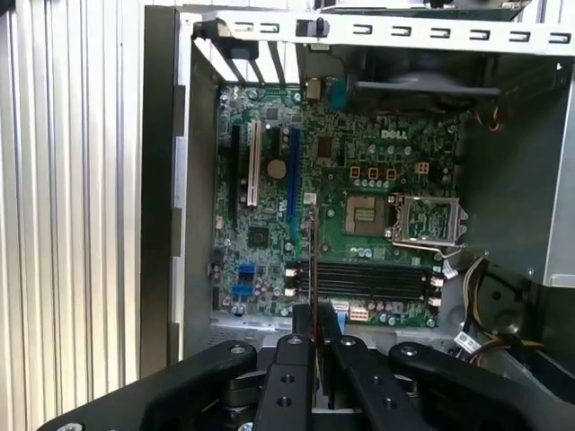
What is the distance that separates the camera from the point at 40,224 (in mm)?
408

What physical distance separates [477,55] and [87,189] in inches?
15.54

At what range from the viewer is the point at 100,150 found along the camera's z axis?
39.3 cm

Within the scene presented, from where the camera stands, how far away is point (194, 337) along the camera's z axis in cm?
34.3

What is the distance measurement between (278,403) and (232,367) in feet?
0.083

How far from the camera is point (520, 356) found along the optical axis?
1.037 feet

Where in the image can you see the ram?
(314,256)

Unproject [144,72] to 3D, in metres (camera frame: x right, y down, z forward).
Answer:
(-0.087, -0.089, 0.213)

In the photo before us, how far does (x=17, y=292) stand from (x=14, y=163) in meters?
0.153

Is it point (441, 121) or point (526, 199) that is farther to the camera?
point (441, 121)

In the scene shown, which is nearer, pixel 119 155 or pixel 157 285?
pixel 157 285

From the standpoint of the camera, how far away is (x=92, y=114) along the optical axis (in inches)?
15.32

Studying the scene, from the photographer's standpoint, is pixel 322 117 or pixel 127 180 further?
pixel 127 180

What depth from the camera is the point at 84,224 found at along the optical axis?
0.405 meters

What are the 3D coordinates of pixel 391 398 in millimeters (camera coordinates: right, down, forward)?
(23, 40, 78)

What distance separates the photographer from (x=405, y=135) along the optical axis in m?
0.360

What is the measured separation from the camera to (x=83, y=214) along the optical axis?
0.403m

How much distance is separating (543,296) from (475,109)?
8.56 inches
